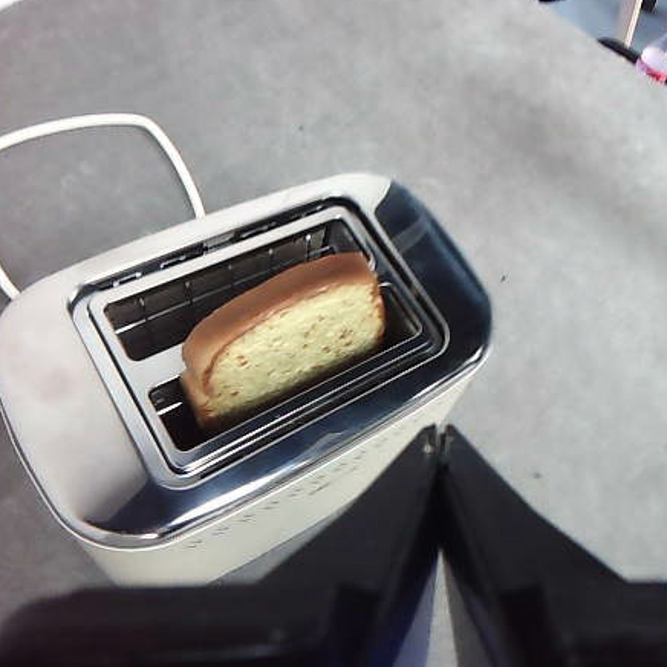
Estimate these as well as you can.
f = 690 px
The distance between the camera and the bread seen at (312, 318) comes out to 14.0 inches.
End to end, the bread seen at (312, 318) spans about 4.3 inches.
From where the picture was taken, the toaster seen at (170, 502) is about 12.4 inches away.
